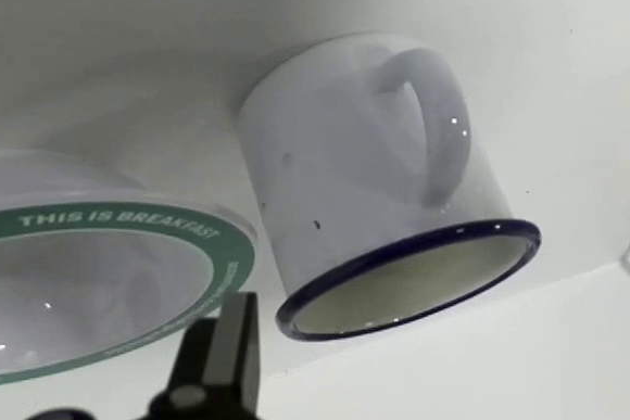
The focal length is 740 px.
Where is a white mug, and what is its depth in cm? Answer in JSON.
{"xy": [397, 234], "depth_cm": 21.5}
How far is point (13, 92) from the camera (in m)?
0.220
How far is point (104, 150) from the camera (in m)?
0.263
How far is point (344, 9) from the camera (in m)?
0.232
